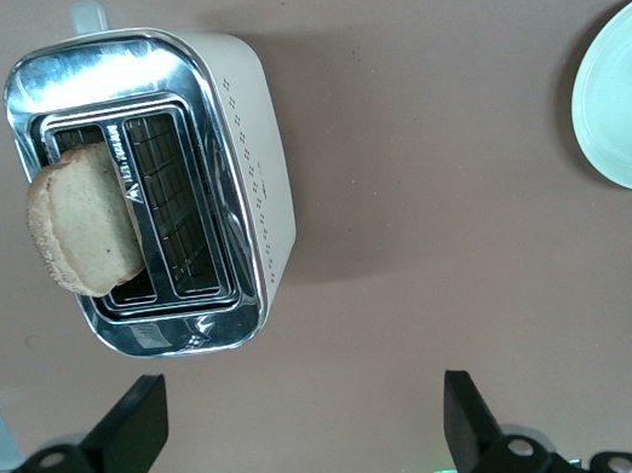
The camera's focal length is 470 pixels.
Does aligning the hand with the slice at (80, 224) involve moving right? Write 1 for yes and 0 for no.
0

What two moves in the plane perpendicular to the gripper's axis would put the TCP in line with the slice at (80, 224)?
The sideways and vertical offset from the gripper's axis to the slice at (80, 224) is 16.6 centimetres to the left and 3.6 centimetres up.

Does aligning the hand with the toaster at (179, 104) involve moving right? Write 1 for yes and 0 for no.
0

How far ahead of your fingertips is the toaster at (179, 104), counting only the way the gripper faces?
Looks like 15.7 centimetres.

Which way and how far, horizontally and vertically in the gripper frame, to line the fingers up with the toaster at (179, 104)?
It's 9.5 centimetres to the left and 11.6 centimetres up in the gripper's frame.

